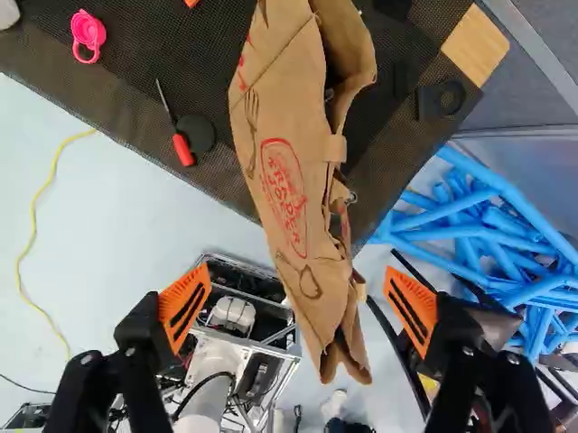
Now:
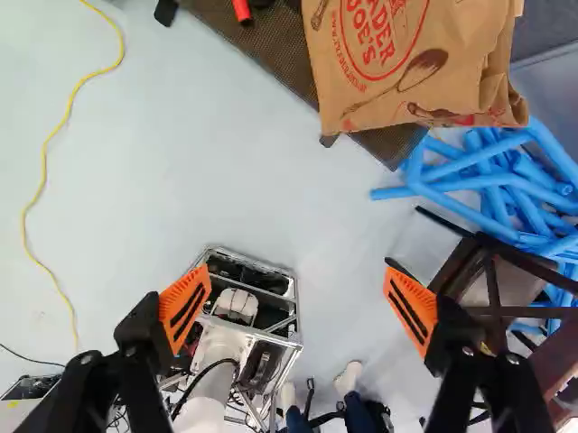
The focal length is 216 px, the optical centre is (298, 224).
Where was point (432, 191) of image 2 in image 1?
[402, 241]
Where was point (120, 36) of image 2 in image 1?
hidden
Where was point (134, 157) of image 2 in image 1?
[118, 211]
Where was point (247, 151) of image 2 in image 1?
hidden
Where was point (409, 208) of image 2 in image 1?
[385, 251]
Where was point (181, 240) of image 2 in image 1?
[166, 284]
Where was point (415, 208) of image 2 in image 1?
[391, 252]
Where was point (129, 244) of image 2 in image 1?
[118, 288]
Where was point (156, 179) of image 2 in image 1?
[140, 230]
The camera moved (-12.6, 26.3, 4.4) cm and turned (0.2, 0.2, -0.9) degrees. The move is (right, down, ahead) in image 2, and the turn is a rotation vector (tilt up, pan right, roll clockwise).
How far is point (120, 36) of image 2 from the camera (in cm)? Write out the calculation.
In image 1: hidden, so can't triangulate
Depth by eye ≈ 92.0 cm
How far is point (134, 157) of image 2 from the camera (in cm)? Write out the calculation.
In image 1: (118, 211)
Lens distortion: small
Corrected for the turn = (118, 211) rotated by (-0.2, -0.2, 0.9) degrees = (117, 209)
Disparity in y = 209 - 157 = 52 px
Pixels from centre = 209 - 224 = -15 px
Depth = (focal length * move down - pixels from centre * move ahead) / disparity = (216 * 26.3 - (-15) * 4.4) / 52 = (5680.8 - (-66)) / 52 = 5746.8 / 52 = 110.5 cm
